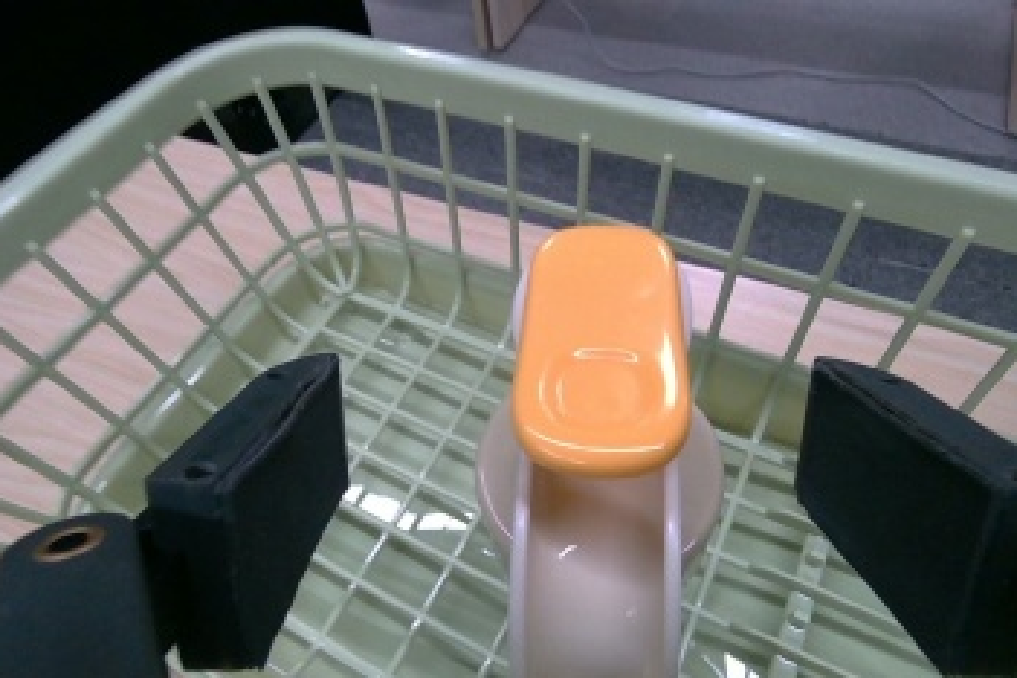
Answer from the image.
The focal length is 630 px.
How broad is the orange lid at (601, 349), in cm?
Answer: 2.4cm
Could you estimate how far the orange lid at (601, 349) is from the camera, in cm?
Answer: 9.2cm
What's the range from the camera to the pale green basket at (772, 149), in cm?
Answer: 18.7cm
